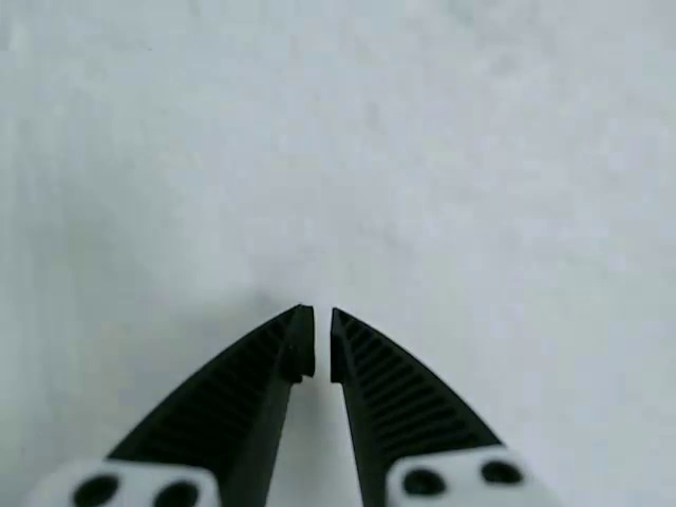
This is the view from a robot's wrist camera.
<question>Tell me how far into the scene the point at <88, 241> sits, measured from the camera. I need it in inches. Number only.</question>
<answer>6.0</answer>
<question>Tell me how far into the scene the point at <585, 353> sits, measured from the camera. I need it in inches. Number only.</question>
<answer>5.2</answer>
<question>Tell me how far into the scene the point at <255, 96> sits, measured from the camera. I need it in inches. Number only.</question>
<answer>5.9</answer>
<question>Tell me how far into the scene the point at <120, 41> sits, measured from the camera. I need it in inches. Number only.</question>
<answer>6.2</answer>
